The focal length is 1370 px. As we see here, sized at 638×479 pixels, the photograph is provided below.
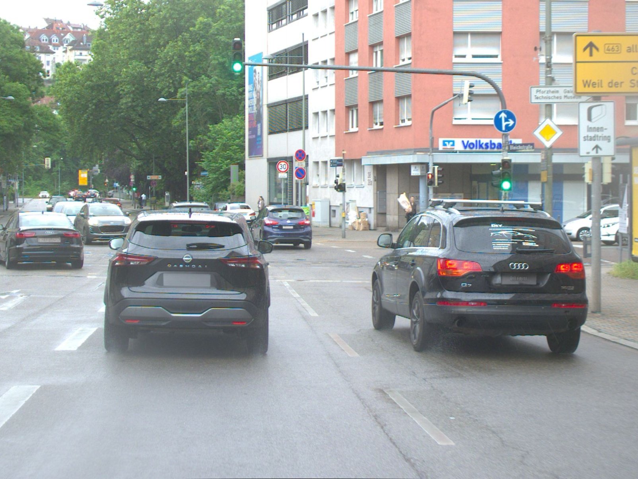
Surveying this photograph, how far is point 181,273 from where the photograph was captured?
14.1m

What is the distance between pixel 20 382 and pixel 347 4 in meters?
60.7

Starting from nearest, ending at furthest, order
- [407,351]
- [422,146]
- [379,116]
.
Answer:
[407,351] → [422,146] → [379,116]

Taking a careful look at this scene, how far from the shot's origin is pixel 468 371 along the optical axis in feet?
48.2

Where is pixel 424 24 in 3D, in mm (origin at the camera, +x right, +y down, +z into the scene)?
(4679, -9461, 60668)

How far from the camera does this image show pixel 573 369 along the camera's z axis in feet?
49.4

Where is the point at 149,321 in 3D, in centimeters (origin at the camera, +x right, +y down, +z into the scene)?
(-175, 84, 1408)

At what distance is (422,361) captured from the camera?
15373mm

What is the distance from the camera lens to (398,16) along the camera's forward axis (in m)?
64.2

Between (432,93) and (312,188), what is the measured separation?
11.6m

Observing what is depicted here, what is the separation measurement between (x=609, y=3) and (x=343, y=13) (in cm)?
1775

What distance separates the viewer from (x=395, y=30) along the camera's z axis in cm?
6452

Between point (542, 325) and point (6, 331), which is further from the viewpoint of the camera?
point (6, 331)

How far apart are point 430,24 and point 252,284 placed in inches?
1879

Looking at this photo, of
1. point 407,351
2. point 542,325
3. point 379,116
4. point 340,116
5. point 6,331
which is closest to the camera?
point 542,325

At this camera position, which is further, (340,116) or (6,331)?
(340,116)

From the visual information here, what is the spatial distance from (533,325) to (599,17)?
159 ft

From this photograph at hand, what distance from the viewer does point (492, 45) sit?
6101 centimetres

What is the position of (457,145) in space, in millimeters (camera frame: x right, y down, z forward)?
(6047, -4070, 59909)

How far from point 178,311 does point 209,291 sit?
0.39 metres

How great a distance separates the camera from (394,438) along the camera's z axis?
9.89 m

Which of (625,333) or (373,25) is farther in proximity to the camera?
(373,25)

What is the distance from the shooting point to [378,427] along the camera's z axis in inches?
407
